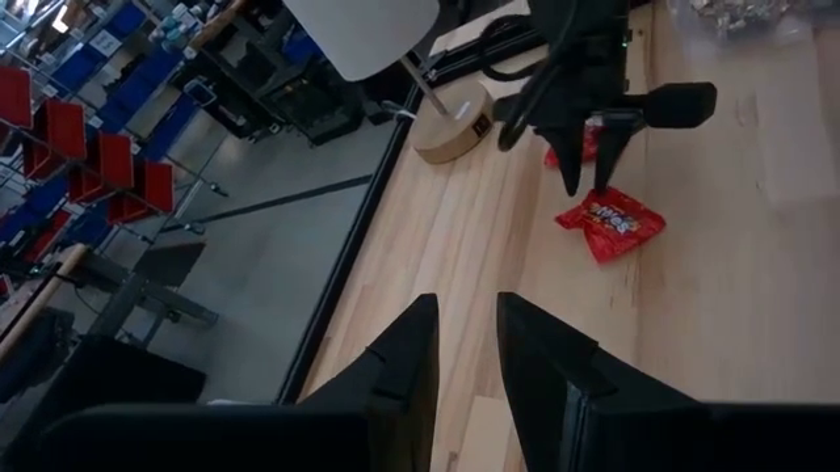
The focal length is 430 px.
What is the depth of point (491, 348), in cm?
41.1
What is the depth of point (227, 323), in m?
2.547
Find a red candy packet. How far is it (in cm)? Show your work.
Location: (620, 223)
Opposite edges: (589, 244), (632, 200)
Span in the image = sqrt((632 - 589)**2 + (244 - 200)**2) = 62 px
True span ~ 5.9 cm
Distance from the camera = focal length * true span / span in the image = 430 * 5.9 / 62 = 40.9 cm
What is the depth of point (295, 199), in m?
2.985
